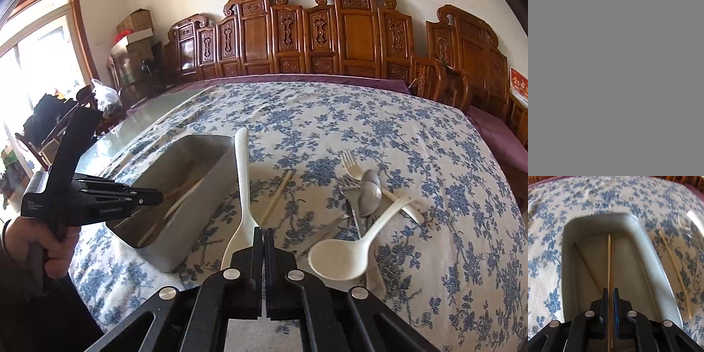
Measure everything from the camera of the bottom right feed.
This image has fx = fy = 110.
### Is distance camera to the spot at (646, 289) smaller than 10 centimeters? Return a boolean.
False

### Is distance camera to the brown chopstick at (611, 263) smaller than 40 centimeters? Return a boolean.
True

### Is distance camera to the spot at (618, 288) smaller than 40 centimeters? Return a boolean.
True

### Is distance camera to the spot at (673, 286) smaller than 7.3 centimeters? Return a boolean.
False

